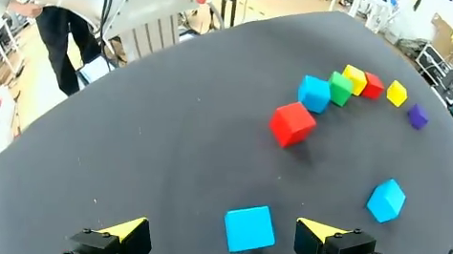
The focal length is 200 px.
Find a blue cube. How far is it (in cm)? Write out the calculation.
Pixel: (250, 228)
Edges: (225, 232), (273, 226)
Apparent size = √((273 - 225)² + (232 - 226)²) = 48 px
Actual size ≈ 3.3 cm
Distance from the camera = focal length × actual size / apparent size = 200 × 3.3 / 48 = 13.8 cm
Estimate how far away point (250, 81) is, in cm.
24.2
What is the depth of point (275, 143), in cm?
20.1
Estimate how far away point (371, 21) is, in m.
1.626
